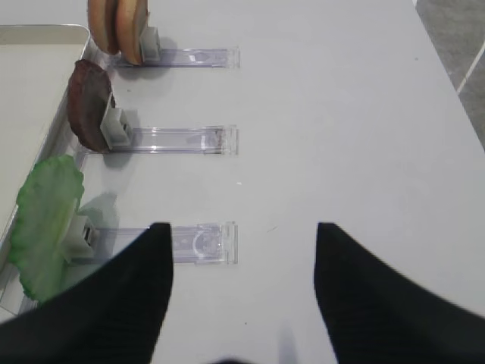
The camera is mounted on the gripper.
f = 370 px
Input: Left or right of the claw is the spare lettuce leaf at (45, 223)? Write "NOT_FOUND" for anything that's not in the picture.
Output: Hmm, left.
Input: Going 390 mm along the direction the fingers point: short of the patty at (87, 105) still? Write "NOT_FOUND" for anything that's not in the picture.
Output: No
